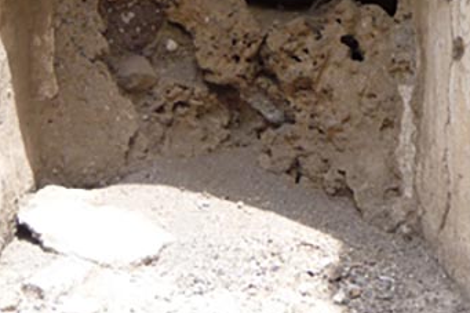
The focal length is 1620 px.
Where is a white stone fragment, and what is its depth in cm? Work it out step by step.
Position in the image: (90, 228)
Edges: (19, 207), (163, 248)
Apparent size = √((163 − 19)² + (248 − 207)²) = 150 px
Real size ≈ 11.0 cm
Depth = focal length × real size / apparent size = 1620 × 11.0 / 150 = 118.8 cm
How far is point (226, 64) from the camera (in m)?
1.353
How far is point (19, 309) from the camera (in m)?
1.111
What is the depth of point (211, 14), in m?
1.357
